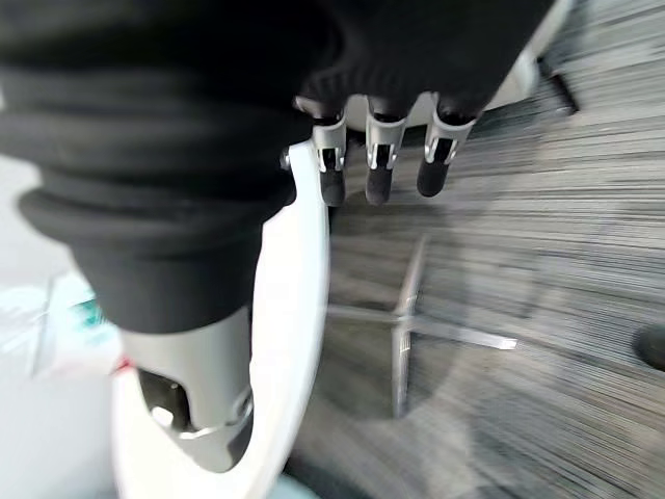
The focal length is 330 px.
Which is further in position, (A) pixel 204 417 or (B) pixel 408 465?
(B) pixel 408 465

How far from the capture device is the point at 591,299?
53.8 cm

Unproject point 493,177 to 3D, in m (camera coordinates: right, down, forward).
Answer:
(0.366, -0.183, 0.687)

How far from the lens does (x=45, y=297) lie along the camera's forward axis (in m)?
0.668

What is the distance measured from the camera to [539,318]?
58.7 centimetres

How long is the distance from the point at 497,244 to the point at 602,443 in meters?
0.361

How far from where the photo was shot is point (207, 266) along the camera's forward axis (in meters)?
0.064

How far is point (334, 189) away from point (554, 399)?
1.974 feet

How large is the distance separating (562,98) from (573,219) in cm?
23.4

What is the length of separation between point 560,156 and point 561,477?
54.9cm

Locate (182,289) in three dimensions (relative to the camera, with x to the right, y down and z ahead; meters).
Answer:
(-0.026, 0.005, 0.064)

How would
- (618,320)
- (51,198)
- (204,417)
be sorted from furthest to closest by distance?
(618,320) > (204,417) > (51,198)

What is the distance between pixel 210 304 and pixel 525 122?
790 mm

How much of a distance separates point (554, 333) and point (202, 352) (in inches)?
26.16

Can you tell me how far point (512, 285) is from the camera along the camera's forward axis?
2.059 feet

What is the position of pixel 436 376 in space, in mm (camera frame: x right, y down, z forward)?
(255, 239, 701)

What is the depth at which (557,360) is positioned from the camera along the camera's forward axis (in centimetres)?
55.7

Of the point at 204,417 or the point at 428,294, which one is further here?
the point at 428,294

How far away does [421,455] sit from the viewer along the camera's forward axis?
27.30 inches

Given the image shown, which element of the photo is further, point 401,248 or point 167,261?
point 401,248

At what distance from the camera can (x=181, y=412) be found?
0.078 meters

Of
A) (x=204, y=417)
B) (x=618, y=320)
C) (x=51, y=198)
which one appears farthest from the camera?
(x=618, y=320)

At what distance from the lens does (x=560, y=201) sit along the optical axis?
23.40 inches
